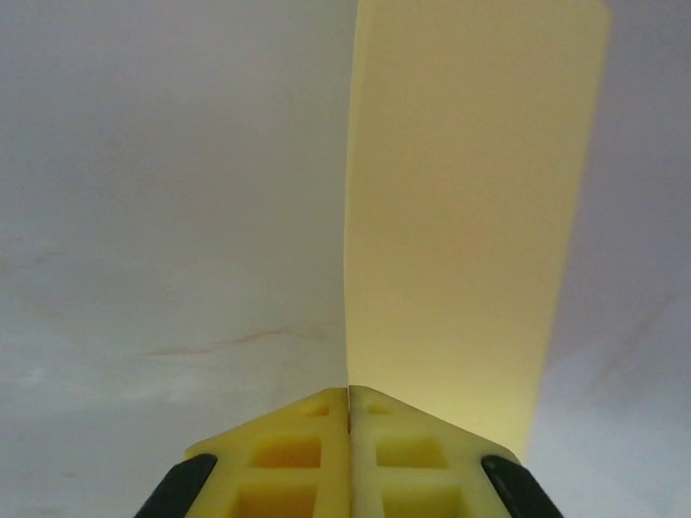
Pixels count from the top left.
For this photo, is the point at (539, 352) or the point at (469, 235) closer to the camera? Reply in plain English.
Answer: The point at (469, 235) sits closer.
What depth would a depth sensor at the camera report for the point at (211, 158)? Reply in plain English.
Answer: Depth: 99 millimeters.
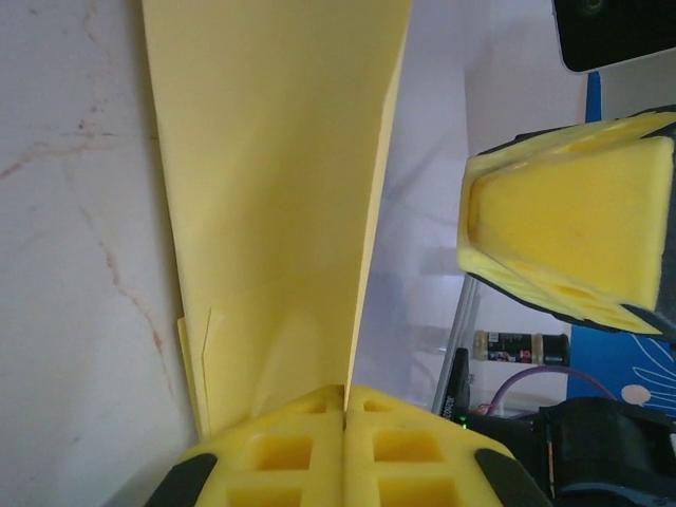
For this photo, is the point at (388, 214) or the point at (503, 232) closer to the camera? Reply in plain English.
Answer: The point at (503, 232) sits closer.
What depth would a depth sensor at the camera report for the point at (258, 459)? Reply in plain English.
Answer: Depth: 69 millimeters.
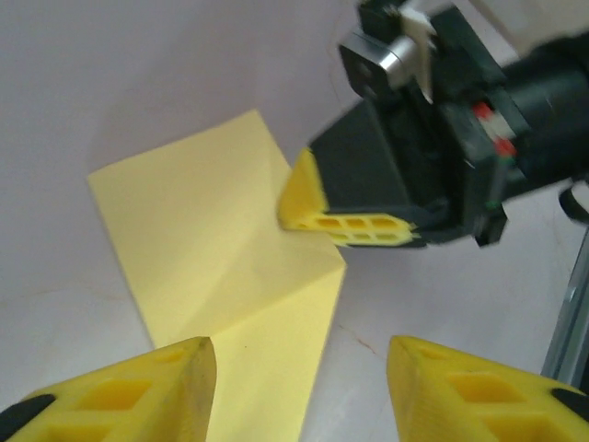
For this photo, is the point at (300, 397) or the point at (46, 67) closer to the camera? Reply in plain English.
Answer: The point at (300, 397) sits closer.
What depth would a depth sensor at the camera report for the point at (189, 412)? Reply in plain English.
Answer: Depth: 75 millimeters.
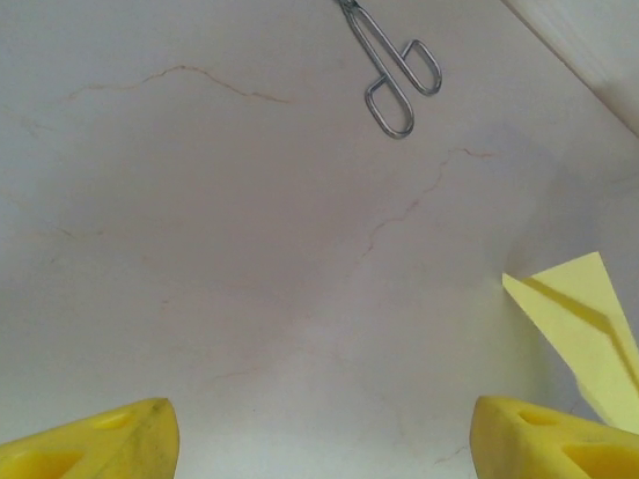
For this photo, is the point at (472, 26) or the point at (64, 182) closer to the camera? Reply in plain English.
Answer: The point at (64, 182) sits closer.
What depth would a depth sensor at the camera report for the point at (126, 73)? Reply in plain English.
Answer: Depth: 231 millimeters.
